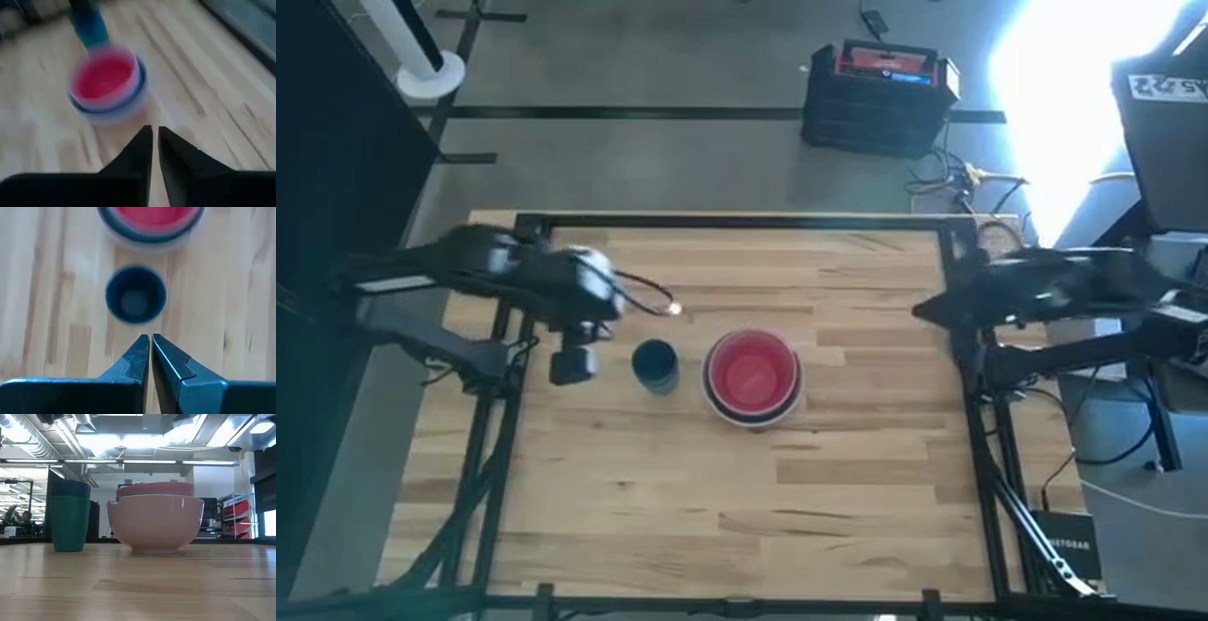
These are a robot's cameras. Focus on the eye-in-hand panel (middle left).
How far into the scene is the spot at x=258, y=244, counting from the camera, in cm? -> 39.5 centimetres
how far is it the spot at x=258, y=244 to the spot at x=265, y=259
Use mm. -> 34 millimetres
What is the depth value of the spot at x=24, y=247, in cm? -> 37.6 centimetres
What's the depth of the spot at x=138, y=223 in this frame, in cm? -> 27.4 centimetres
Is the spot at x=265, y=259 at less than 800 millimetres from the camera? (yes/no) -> yes
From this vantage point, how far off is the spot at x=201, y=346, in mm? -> 374 millimetres
